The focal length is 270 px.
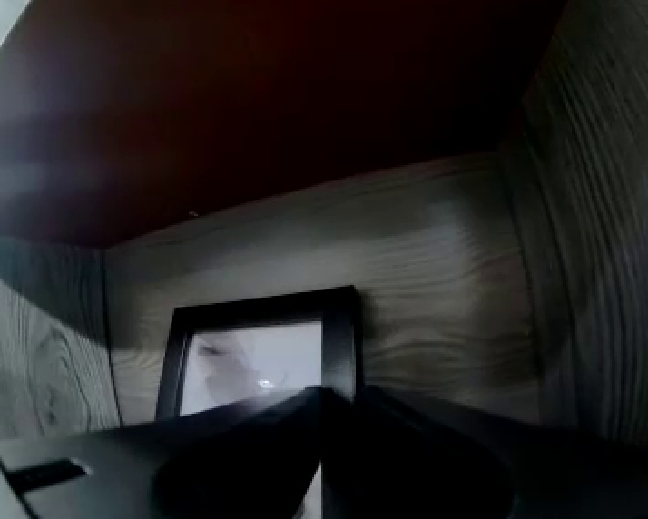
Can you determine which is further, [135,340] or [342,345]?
[135,340]

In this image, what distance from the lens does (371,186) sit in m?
0.137

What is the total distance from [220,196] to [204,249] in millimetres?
41

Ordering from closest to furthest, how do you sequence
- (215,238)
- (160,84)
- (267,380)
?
(160,84)
(267,380)
(215,238)

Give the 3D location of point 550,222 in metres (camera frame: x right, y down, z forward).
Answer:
(0.084, -0.014, 0.082)

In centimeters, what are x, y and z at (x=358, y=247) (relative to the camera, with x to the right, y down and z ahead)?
(1.7, -0.6, 13.6)

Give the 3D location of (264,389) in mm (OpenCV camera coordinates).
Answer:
(-29, 61, 122)

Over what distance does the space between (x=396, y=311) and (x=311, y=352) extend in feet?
0.147

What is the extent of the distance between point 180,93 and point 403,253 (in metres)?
0.111

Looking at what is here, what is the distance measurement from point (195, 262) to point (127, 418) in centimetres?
15.1

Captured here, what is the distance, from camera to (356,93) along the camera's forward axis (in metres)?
0.079

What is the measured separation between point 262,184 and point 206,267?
6.7 cm

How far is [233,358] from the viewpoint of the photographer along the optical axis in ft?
0.434

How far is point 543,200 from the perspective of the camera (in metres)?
0.085

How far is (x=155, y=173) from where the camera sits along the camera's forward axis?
0.108 metres

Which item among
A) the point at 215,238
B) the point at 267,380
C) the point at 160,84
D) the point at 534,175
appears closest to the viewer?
the point at 160,84

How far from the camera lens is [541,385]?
0.100 meters

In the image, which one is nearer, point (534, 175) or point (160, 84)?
point (160, 84)

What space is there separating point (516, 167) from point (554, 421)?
11.5cm

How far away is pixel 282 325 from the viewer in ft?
0.426

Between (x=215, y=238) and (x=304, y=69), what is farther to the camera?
(x=215, y=238)

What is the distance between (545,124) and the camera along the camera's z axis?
7.0cm

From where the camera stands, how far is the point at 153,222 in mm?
167
